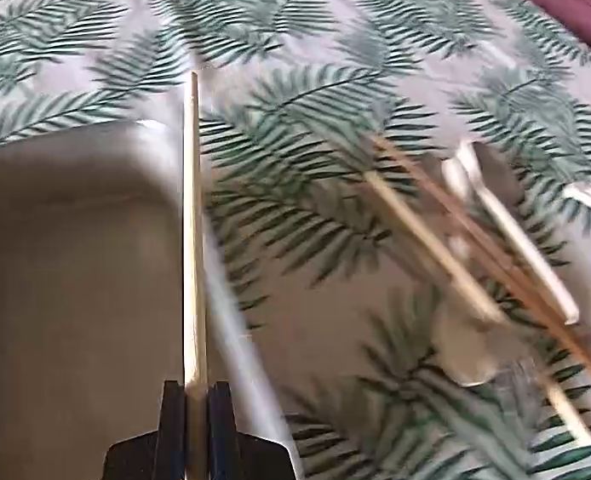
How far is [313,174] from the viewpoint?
323 mm

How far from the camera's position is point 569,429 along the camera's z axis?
9.17 inches

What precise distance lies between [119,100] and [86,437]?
0.243 meters

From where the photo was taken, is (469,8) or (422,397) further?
(469,8)

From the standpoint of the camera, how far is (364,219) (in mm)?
303

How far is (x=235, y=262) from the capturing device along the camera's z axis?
270mm

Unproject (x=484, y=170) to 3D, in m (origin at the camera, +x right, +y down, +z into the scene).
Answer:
(0.126, -0.046, 0.329)

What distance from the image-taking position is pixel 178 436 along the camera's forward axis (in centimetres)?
10.0

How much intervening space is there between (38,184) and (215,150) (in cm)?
11.5

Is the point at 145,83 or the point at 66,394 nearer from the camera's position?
the point at 66,394

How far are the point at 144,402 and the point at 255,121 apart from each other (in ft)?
0.677

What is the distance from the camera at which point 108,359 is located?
0.224m

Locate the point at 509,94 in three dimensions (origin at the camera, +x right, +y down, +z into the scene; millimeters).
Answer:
(196, -130, 431)

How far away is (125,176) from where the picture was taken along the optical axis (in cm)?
27.1

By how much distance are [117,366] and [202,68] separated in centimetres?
25.3

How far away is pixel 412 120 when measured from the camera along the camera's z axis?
0.377m

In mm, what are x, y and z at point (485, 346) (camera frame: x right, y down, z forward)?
(94, 50, 239)

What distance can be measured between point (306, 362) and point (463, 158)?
0.572 feet

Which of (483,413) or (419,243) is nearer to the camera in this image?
(483,413)

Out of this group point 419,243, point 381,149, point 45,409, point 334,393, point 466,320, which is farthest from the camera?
point 381,149

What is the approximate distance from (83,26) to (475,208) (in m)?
0.363

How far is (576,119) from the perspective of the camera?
42.8cm

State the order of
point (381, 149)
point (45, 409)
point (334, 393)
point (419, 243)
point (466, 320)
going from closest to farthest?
point (45, 409), point (334, 393), point (466, 320), point (419, 243), point (381, 149)
